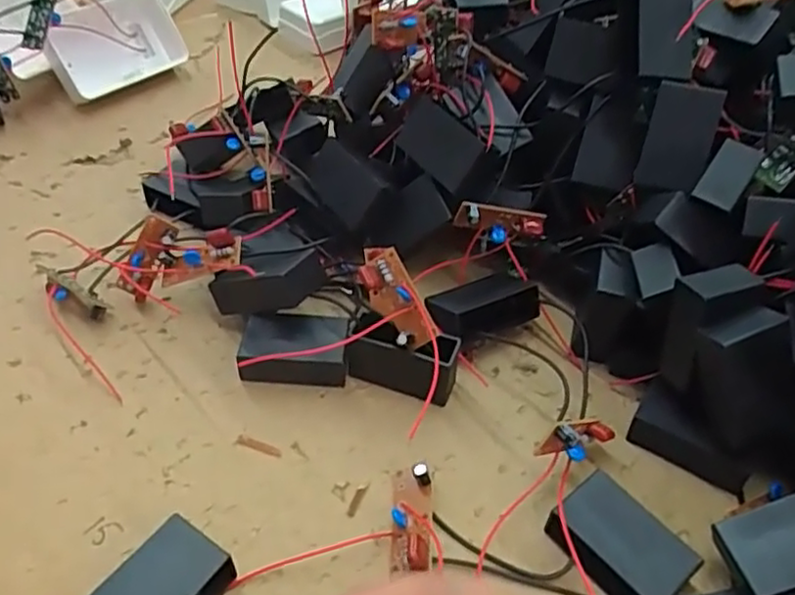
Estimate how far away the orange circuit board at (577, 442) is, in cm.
26.6
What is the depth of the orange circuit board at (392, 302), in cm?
29.2
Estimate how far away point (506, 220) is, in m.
0.331
